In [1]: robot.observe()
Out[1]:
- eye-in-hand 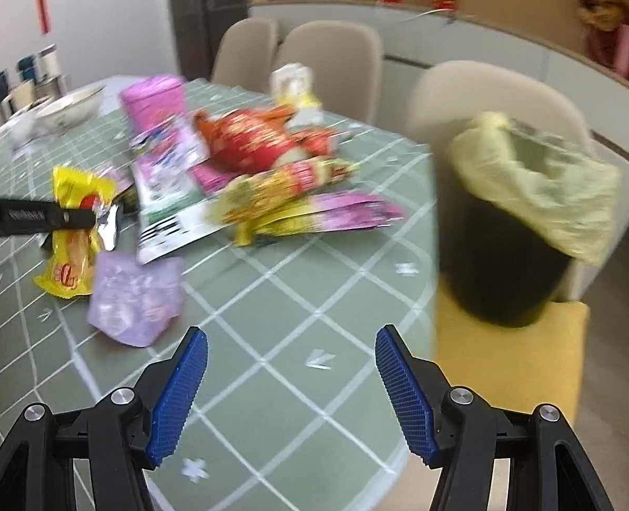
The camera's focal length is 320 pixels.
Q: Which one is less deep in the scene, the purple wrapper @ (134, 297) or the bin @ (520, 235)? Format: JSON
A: {"estimate": "purple wrapper"}
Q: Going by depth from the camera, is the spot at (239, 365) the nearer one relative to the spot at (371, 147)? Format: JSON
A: {"estimate": true}
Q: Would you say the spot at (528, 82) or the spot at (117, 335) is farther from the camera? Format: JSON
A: {"estimate": "spot at (528, 82)"}
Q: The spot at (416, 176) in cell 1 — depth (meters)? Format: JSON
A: {"estimate_m": 0.33}
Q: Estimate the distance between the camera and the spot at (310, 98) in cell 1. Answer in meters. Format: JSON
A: {"estimate_m": 0.44}
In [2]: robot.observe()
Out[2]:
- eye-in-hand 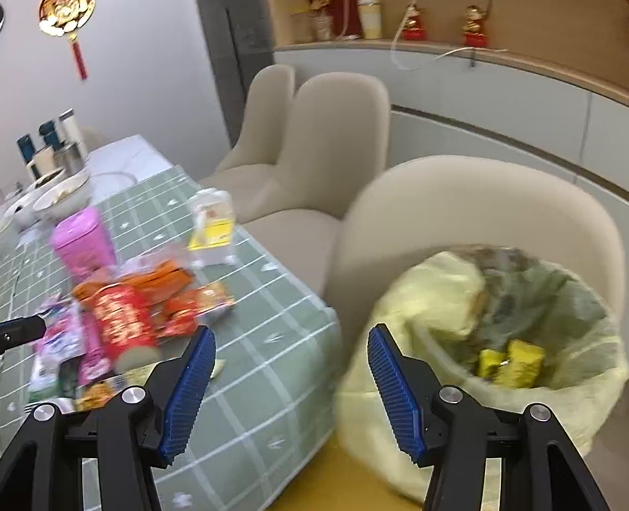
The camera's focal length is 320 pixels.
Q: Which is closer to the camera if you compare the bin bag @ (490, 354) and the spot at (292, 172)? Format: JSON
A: {"estimate": "bin bag @ (490, 354)"}
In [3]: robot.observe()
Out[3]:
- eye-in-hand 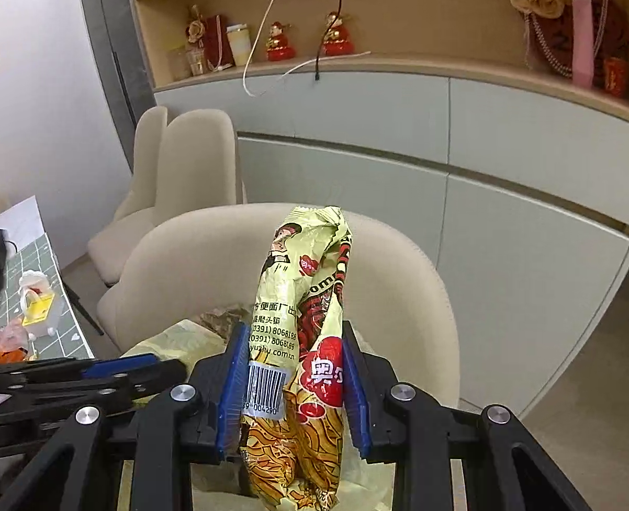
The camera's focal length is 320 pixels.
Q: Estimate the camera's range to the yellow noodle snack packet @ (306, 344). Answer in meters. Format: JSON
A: {"estimate_m": 0.11}
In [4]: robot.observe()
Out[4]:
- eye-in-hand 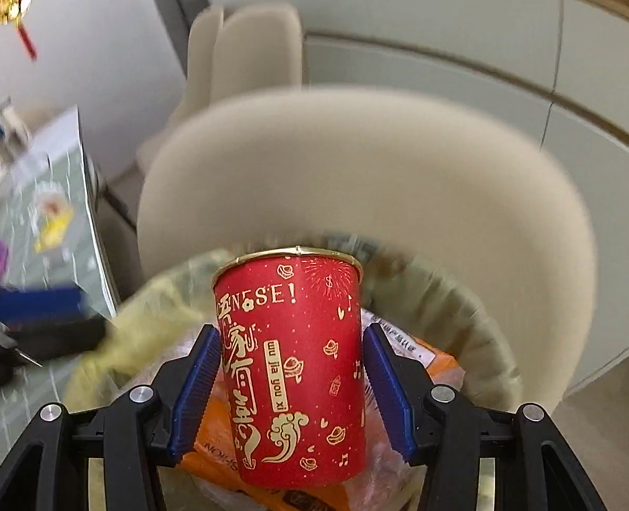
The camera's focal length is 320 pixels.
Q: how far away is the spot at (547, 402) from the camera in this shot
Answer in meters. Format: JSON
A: {"estimate_m": 0.16}
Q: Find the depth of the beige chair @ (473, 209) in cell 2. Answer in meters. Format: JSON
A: {"estimate_m": 0.32}
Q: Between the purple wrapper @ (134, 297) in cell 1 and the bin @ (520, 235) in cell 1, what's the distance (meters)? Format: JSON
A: {"estimate_m": 0.42}
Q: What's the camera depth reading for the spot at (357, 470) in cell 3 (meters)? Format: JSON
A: {"estimate_m": 0.15}
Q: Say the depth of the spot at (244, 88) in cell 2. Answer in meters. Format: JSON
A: {"estimate_m": 1.62}
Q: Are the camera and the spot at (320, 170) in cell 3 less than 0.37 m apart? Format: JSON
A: {"estimate": false}
